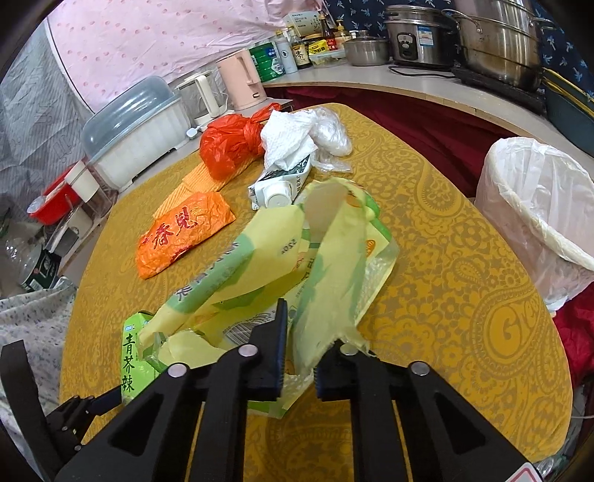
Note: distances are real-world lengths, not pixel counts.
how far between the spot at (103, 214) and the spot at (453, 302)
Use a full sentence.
The distance from the spot at (103, 214) to the spot at (453, 302) is 885 millimeters.
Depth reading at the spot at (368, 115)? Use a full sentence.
The spot at (368, 115) appears at a camera distance of 607 millimeters.
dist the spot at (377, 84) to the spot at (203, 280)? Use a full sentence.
The distance of the spot at (377, 84) from the spot at (203, 280) is about 568 millimeters.
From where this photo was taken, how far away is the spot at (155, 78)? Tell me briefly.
The spot at (155, 78) is at a depth of 531 millimeters.
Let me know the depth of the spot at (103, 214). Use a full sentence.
The z-distance from the camera to the spot at (103, 214) is 555 millimeters.
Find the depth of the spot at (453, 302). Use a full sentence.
Along the camera's viewing axis, the spot at (453, 302) is 143 millimeters out.
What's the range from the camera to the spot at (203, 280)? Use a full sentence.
The spot at (203, 280) appears at a camera distance of 123 millimeters.
